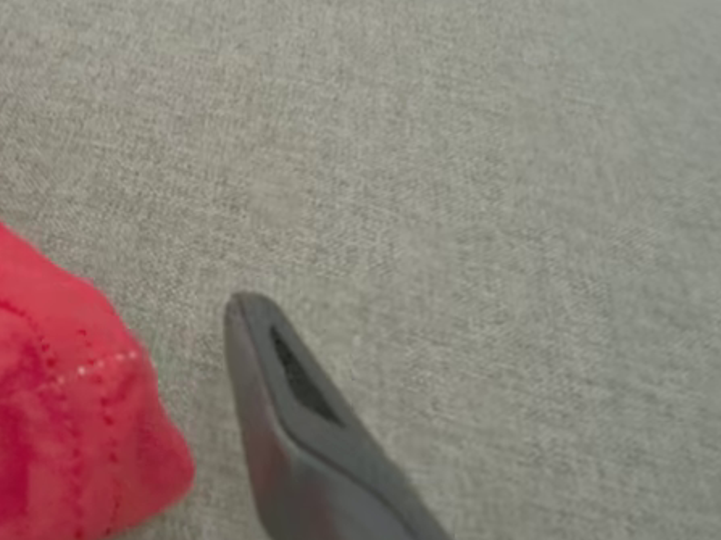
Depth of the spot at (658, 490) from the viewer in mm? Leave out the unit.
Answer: 145
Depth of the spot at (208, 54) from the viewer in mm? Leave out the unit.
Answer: 168
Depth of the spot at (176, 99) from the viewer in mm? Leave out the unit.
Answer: 155
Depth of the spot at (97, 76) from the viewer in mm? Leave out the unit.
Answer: 149
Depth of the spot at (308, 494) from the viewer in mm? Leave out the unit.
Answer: 84
